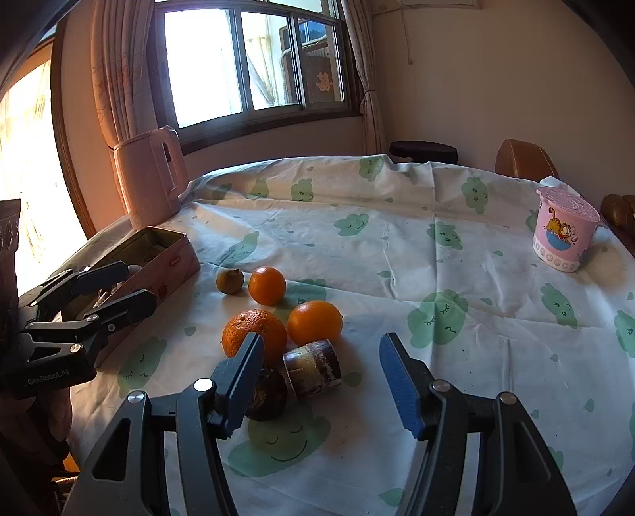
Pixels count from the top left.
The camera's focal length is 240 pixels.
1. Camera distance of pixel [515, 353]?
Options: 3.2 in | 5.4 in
5.4 in
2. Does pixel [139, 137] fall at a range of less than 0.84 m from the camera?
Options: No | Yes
Yes
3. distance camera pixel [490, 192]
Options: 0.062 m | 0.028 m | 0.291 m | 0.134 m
0.291 m
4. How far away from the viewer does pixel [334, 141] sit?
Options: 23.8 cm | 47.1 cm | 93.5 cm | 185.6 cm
185.6 cm
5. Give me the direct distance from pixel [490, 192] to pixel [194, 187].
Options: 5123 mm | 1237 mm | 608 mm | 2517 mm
608 mm
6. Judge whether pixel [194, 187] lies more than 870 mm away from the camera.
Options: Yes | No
No
